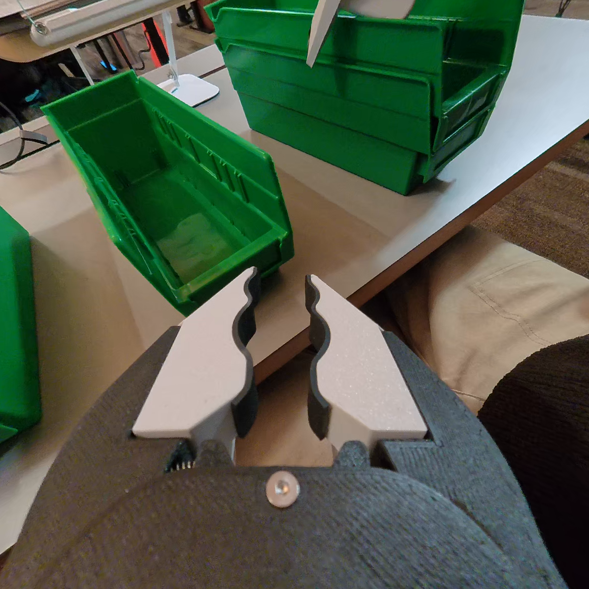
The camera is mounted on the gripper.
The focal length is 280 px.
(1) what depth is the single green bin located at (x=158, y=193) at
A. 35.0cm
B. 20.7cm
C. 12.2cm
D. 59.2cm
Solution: A
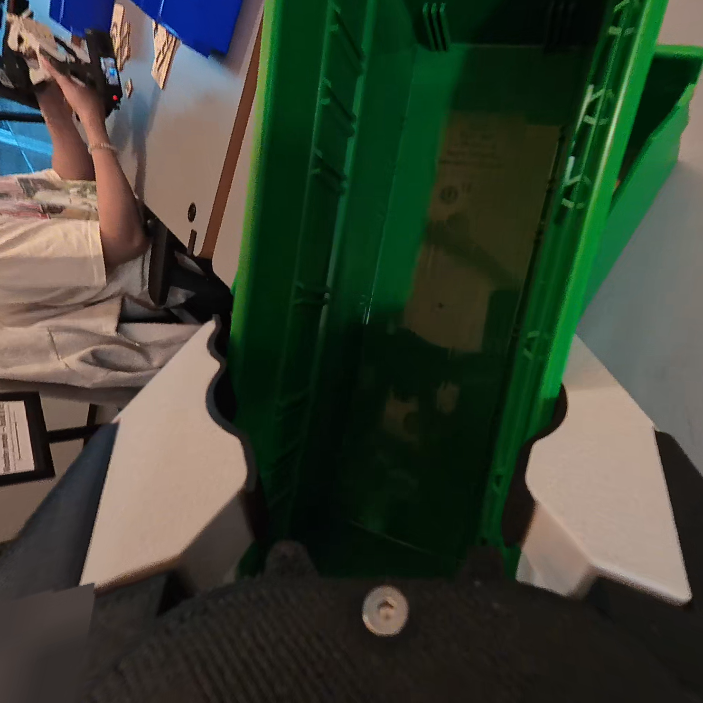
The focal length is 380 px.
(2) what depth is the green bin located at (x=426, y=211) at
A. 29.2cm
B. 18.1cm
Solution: B
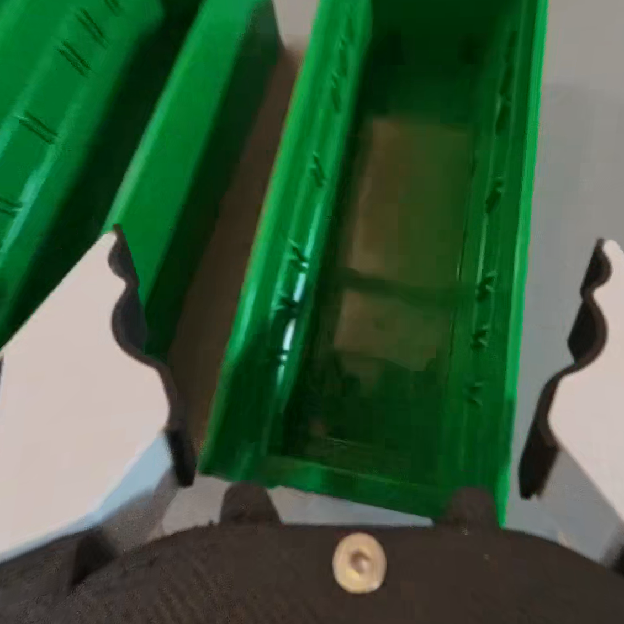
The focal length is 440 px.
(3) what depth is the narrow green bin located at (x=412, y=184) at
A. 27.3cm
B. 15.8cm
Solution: A
